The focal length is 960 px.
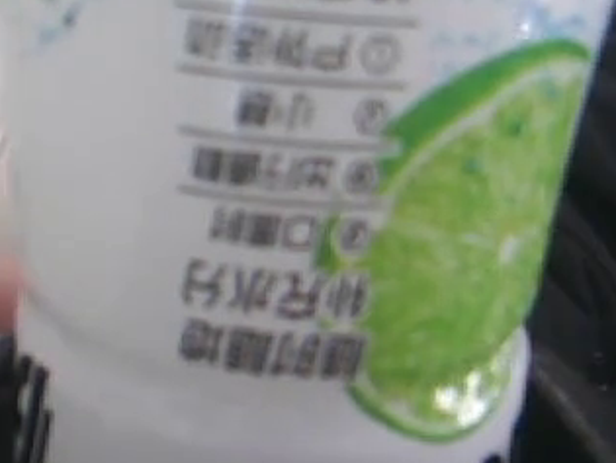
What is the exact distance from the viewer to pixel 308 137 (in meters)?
0.07

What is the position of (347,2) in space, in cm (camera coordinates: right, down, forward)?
(0.3, -1.6, 6.8)

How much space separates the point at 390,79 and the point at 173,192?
0.02 meters

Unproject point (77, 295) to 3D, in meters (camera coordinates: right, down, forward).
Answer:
(-0.020, 0.006, 0.083)

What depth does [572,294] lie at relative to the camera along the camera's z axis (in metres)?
0.27

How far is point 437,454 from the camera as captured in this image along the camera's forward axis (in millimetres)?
88

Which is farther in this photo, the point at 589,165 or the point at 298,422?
the point at 589,165

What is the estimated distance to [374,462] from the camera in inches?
3.35

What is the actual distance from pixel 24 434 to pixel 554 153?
0.06m

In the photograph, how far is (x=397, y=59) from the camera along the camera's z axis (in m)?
0.07

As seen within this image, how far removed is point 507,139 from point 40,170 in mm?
39

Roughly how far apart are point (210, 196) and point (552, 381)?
5.0cm

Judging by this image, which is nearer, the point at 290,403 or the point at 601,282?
the point at 290,403

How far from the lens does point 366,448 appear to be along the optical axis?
8.5 centimetres

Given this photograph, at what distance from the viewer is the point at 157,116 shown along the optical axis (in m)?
0.07

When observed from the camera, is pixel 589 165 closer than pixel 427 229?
No

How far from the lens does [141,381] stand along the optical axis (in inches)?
3.25

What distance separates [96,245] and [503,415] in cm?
4.2

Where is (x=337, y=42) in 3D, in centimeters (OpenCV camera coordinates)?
(0.2, -1.4, 6.9)

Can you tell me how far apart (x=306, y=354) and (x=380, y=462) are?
0.042 feet

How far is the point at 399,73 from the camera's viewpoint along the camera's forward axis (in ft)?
0.23
